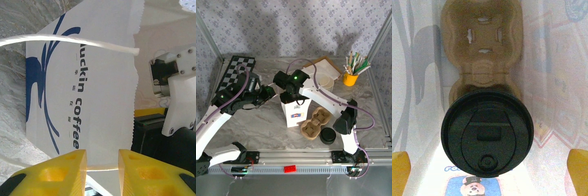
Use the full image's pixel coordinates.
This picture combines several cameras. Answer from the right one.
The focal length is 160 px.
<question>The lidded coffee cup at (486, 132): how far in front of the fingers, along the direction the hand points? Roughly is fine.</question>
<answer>about 4 centimetres</answer>
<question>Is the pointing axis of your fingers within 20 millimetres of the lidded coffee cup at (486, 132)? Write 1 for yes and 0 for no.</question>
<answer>1</answer>
